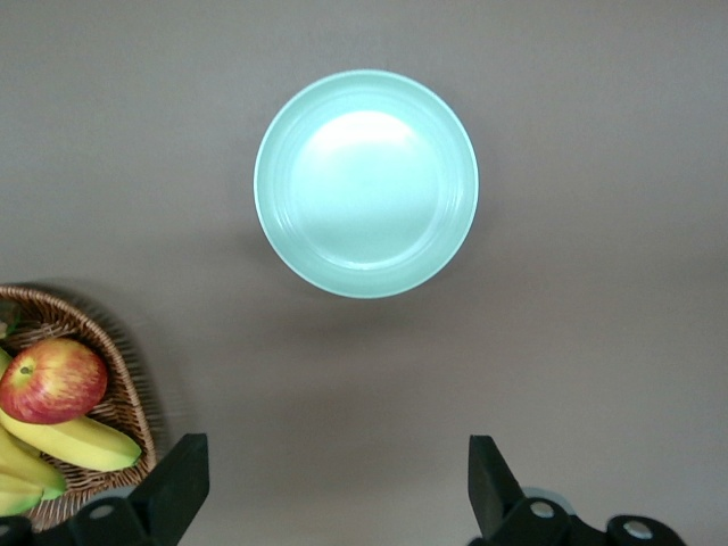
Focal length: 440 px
**Question:** Can I get the width of the pale mint-green plate at (367,167)? [millimeters]
**Answer:** 195 mm.

**Question:** What's the depth of the pale mint-green plate at (367,167) in this frame? [millimeters]
**Answer:** 403 mm.

